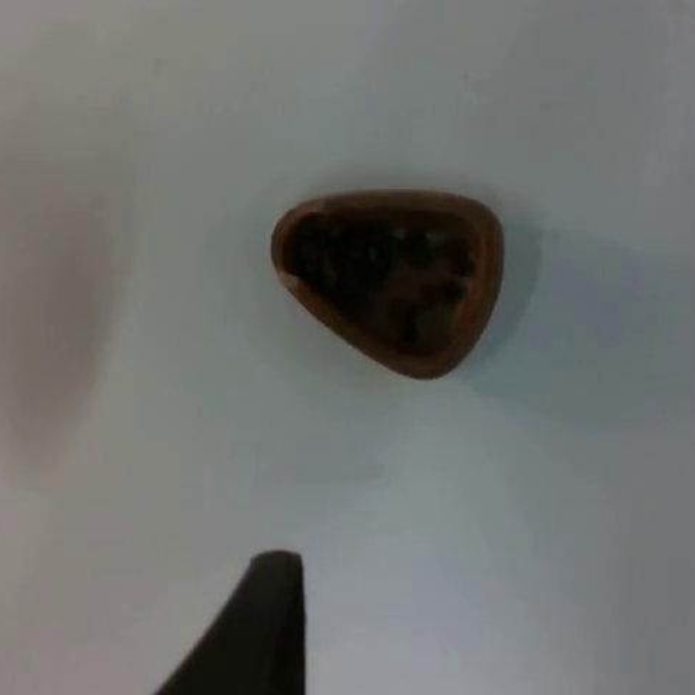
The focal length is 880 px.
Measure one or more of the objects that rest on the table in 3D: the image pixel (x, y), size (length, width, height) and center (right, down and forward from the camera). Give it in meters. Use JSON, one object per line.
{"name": "brown triangular bowl", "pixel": [463, 240], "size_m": [0.092, 0.072, 0.024], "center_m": [0.015, -0.027, 0.366]}

